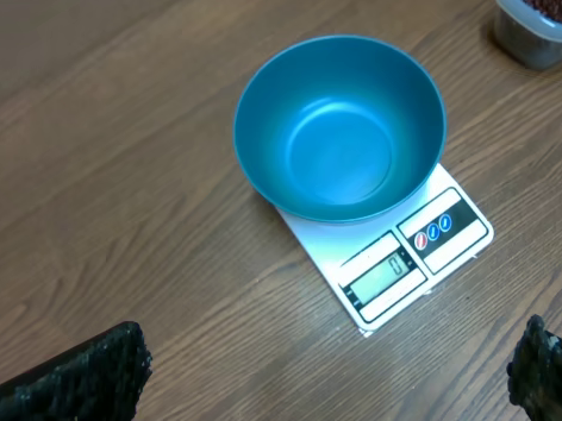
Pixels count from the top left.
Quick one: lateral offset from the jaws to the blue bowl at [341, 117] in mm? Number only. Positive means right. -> +5
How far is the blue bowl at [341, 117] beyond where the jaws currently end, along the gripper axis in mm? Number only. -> 312
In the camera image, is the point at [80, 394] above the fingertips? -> No.
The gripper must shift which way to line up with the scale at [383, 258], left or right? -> right
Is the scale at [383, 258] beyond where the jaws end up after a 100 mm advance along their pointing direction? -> Yes.
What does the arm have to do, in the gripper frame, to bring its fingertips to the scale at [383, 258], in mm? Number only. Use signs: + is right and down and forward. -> +43, +122, +223
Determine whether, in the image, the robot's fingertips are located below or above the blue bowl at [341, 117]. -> Below.
